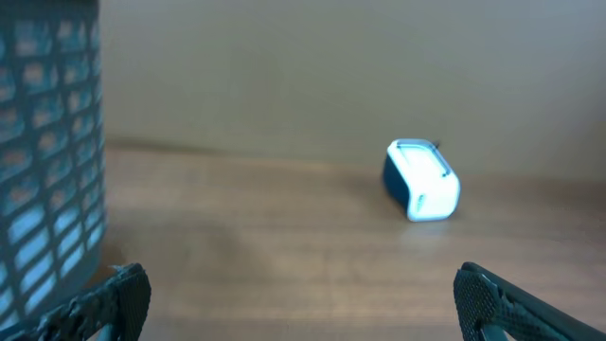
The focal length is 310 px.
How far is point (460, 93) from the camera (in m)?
0.601
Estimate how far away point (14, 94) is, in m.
0.178
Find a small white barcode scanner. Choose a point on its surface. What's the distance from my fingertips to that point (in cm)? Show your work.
Where the fingertips would meet: at (300, 279), depth ≈ 9.5 cm
Small white barcode scanner: at (419, 176), depth ≈ 47.4 cm
Forward = object depth − fingertip depth = 47.4 − 9.5 = 37.9 cm
Right of the fingertips ≈ 18.0 cm
Down from the fingertips ≈ -2.5 cm
Distance = √(forward² + right² + down²) = √(37.9² + 18.0² + (-2.5)²) = 42.0 cm
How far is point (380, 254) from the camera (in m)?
0.399
